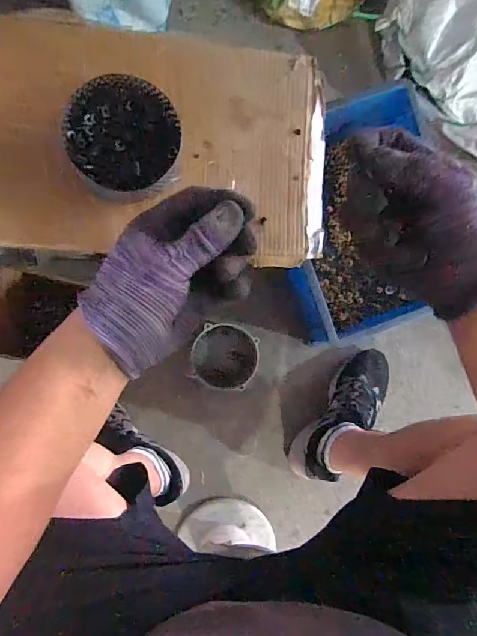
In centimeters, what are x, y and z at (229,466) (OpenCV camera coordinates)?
(-2.0, 30.3, 78.5)

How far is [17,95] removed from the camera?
1.678 feet

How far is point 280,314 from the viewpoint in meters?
0.820

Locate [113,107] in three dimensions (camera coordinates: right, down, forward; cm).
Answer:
(-15.0, -24.6, 49.8)

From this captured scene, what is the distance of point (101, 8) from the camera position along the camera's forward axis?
70.6 centimetres

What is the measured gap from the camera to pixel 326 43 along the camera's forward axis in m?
0.915

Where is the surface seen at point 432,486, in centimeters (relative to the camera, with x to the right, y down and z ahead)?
(21.1, 18.6, 43.1)

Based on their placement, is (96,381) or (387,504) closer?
(96,381)

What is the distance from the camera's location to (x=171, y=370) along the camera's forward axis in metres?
0.798

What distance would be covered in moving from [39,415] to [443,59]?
91.2 centimetres

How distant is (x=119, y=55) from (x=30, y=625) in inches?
25.06

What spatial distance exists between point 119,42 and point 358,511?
0.648m

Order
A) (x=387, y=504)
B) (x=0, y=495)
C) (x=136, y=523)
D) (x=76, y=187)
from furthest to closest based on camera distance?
(x=76, y=187)
(x=387, y=504)
(x=136, y=523)
(x=0, y=495)

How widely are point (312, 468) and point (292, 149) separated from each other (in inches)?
20.96

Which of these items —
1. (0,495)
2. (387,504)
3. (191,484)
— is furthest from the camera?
(191,484)

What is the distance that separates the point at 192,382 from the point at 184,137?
1.472 ft

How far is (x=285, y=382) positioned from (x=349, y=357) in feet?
0.456

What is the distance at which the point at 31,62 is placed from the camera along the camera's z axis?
0.506 meters

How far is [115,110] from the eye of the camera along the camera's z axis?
1.637 feet

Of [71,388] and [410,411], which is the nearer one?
[71,388]

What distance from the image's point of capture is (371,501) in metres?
0.468

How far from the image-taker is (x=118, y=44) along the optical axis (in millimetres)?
529

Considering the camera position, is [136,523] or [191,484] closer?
[136,523]
